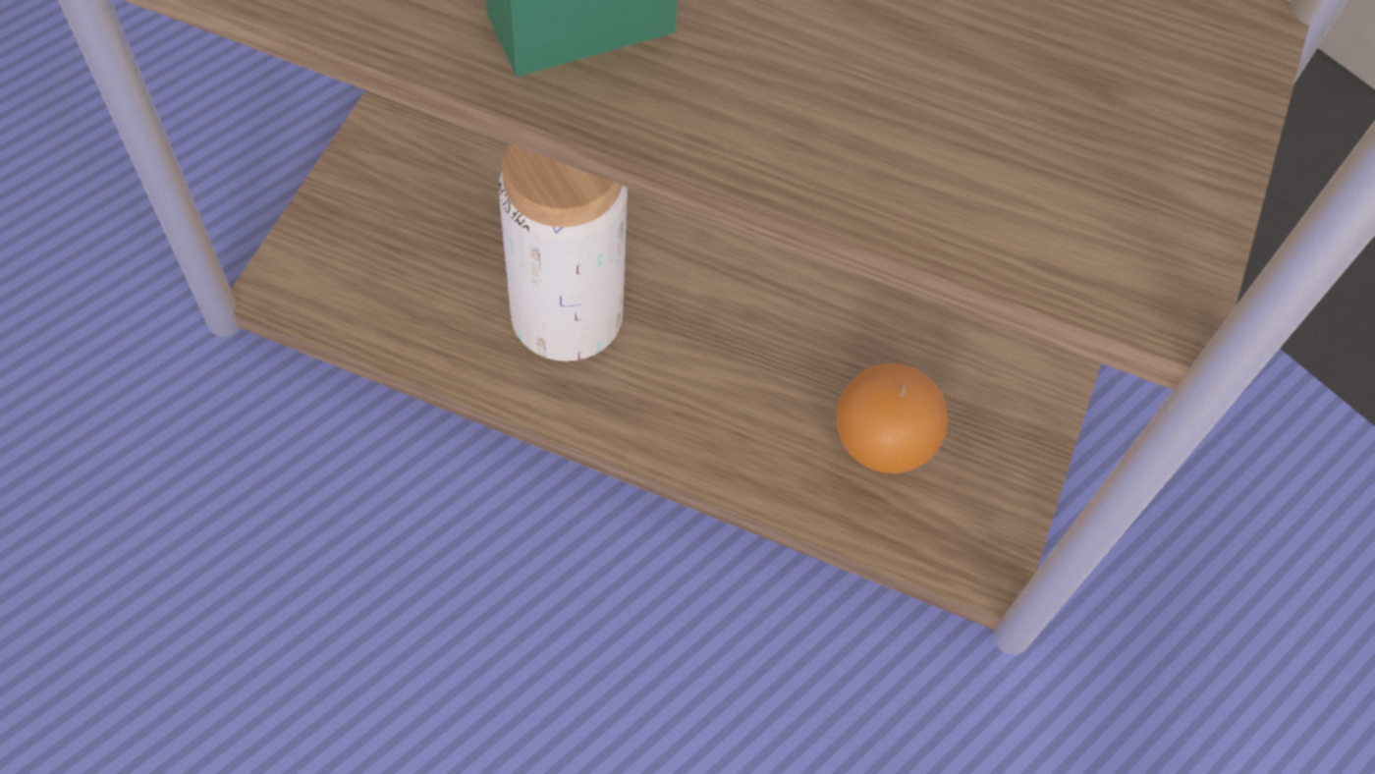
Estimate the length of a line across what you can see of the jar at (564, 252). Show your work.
Real span ≈ 6.3 cm
Endpoints: (504, 250), (624, 255)
Span in the image = √((624 - 504)² + (255 - 250)²) = 120 px
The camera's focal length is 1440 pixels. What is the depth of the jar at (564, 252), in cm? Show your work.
Depth = focal length × real span / span in the image = 1440 × 6.3 / 120 = 75.6 cm
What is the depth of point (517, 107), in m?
0.568
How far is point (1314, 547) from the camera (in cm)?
82.3
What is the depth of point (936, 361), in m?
0.848
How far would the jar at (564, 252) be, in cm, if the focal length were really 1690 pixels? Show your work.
Depth = focal length × real span / span in the image = 1690 × 6.3 / 120 = 88.7 cm
